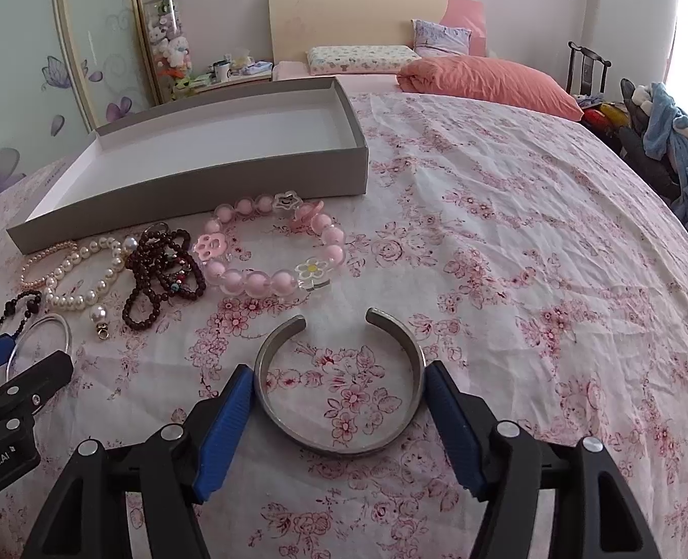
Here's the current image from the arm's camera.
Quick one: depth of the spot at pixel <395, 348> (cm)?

13.1 centimeters

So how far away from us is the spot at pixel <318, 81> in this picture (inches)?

12.1 inches

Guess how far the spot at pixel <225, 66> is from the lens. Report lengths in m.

1.516 meters

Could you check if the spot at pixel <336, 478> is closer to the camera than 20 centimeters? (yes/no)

Yes

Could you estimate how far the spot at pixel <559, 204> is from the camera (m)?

0.208 meters

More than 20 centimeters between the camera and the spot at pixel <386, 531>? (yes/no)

No

